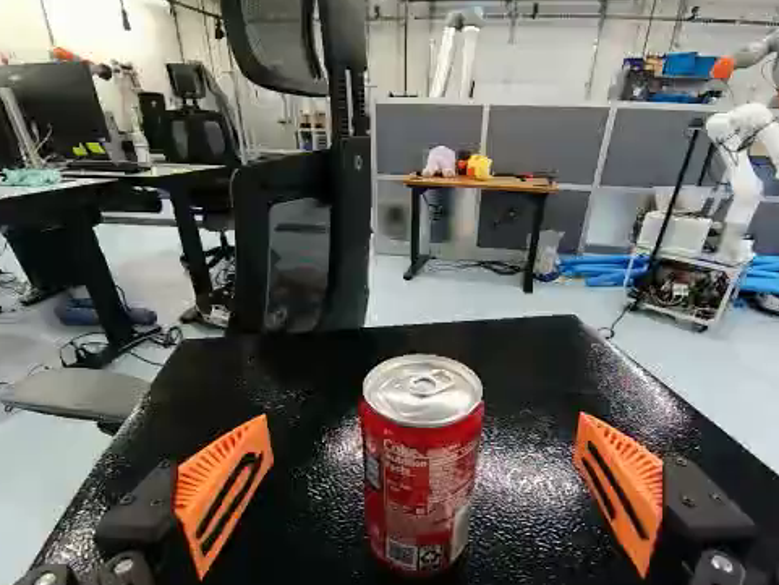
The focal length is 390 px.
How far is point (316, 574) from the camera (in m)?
0.20
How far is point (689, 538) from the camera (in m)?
0.11
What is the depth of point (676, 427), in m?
0.31
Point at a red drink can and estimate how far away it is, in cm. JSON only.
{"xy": [423, 401], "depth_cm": 16.8}
